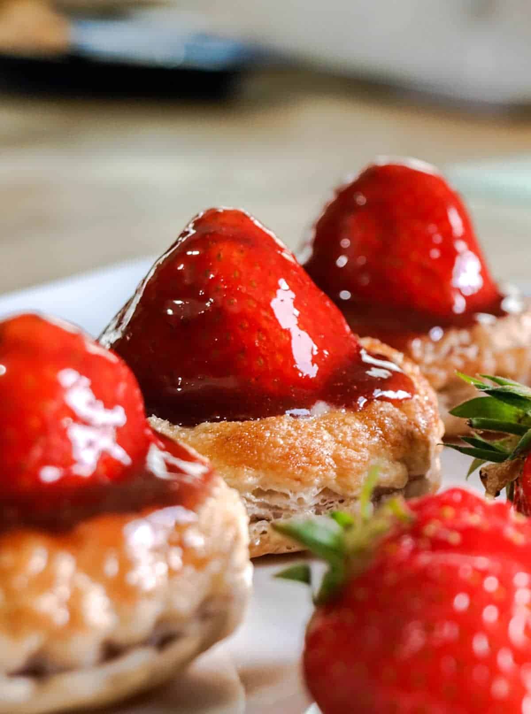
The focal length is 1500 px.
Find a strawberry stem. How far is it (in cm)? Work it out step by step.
Pixel: (343, 538)
Edges: (286, 578), (402, 498)
Span in the image = sqrt((402 - 286)^2 + (578 - 498)^2) = 141 px
Actual span ≈ 1.8 cm
Distance = focal length * actual span / span in the image = 1500 * 1.8 / 141 = 19.1 cm
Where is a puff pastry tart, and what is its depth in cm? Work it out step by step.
Pixel: (272, 377)
Edges: (152, 268), (415, 494)
Span in the image = sqrt((415 - 152)^2 + (494 - 268)^2) = 347 px
Actual span ≈ 5.5 cm
Distance = focal length * actual span / span in the image = 1500 * 5.5 / 347 = 23.8 cm
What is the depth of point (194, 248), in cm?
24.0
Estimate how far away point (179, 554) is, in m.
0.196
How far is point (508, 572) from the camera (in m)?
0.187
